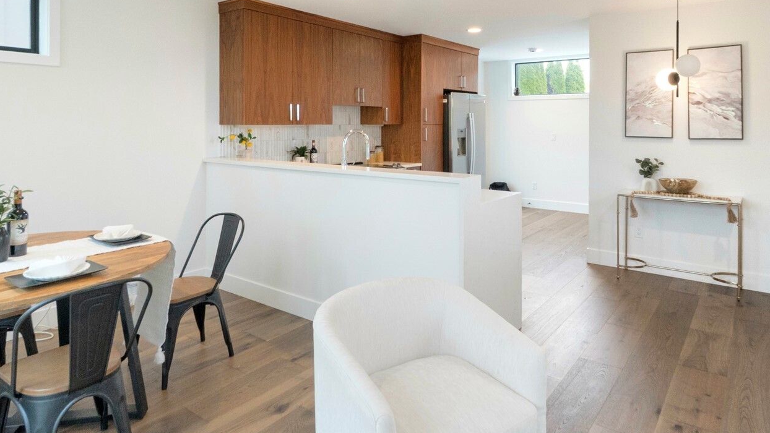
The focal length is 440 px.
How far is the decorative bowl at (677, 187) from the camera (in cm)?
382.0
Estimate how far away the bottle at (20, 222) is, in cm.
214.5
